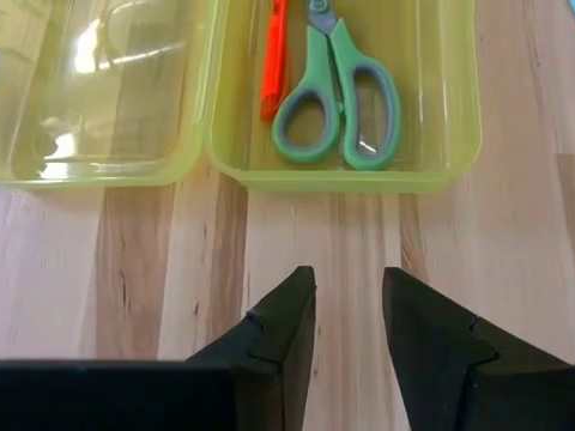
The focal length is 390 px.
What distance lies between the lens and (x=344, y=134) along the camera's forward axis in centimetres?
23.7

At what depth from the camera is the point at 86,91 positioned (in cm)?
27.3

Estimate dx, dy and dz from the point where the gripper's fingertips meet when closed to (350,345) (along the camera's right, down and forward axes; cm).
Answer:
(1.6, 5.3, 10.6)

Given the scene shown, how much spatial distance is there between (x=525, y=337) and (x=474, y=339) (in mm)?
178

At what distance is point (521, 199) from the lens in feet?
0.716

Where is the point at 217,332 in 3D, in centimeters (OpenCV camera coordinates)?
(-3.9, 6.7, 22.4)

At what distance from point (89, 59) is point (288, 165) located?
0.163m

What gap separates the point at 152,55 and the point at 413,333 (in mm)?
266

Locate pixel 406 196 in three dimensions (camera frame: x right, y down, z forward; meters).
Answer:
(0.072, -0.011, 0.228)

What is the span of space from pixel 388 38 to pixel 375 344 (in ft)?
0.645

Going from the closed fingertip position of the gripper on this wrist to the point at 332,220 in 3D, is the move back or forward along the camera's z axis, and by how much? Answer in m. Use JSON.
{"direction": "forward", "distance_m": 0.123}

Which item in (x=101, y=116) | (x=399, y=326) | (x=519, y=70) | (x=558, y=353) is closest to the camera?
(x=399, y=326)

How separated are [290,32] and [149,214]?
0.502ft

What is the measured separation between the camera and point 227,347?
2.46 inches

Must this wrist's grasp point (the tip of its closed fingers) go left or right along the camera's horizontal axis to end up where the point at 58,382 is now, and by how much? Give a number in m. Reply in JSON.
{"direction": "left", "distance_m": 0.040}

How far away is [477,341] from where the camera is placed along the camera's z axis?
6.2 cm

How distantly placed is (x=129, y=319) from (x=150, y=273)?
0.028m

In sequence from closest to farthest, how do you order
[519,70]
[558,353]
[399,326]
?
[399,326]
[558,353]
[519,70]

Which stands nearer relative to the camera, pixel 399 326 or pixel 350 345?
pixel 399 326

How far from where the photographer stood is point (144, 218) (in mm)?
246

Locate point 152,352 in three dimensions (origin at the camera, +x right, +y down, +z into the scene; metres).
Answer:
(-0.076, 0.078, 0.226)

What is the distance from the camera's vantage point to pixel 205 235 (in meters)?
0.239

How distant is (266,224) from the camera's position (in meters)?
0.236

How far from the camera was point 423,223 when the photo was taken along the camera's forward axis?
224 mm

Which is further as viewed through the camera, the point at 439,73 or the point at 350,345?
the point at 439,73

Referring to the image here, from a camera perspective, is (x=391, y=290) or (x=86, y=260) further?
(x=86, y=260)

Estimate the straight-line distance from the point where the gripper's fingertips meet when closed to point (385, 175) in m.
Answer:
0.106
